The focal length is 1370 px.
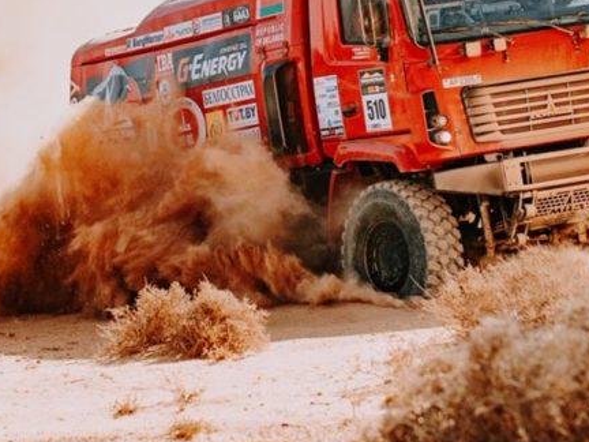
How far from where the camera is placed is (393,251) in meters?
13.0

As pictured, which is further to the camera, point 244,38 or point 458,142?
point 244,38

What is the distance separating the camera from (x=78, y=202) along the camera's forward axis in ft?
49.2

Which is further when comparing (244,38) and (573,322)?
(244,38)

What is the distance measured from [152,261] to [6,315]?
87.3 inches

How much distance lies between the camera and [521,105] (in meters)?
12.2

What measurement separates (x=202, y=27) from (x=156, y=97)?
1.13 meters

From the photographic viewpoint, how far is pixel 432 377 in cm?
661

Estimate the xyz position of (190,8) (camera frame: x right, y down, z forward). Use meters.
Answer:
(-1.16, -2.35, 15.18)

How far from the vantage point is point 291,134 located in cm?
1389

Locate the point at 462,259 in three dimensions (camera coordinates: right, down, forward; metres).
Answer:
(1.49, 0.34, 12.17)

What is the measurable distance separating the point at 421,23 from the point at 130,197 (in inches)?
167

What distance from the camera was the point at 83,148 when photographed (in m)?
15.3

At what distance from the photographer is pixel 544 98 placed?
12195 mm

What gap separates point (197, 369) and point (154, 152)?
488 centimetres

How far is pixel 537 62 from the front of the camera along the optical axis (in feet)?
39.7

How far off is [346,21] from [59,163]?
164 inches

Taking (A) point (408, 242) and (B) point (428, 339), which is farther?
(A) point (408, 242)

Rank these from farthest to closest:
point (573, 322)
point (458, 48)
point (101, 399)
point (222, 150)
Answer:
point (222, 150) > point (458, 48) > point (101, 399) > point (573, 322)

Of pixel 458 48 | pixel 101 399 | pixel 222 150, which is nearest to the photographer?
pixel 101 399

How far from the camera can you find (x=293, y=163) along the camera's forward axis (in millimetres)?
13950

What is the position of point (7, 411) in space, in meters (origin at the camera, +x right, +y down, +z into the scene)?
(-1.98, 1.31, 9.66)

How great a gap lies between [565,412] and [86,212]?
983 centimetres
